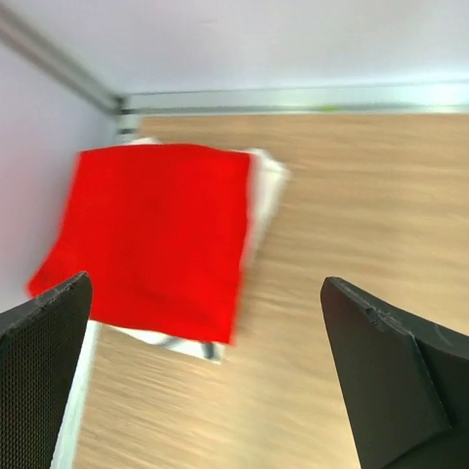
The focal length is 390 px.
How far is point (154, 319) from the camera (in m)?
0.408
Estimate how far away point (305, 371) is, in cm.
38.3
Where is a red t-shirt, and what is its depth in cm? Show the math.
Position in the image: (154, 235)
Edges: (123, 331), (187, 144)
Size in the image = √((187 − 123)² + (331 − 144)²) = 198 px
Real size ≈ 21.7 cm
Depth = focal length × real size / size in the image = 390 × 21.7 / 198 = 42.7 cm
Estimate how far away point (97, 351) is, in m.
0.486
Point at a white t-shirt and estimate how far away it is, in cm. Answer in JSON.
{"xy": [266, 187], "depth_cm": 42.2}
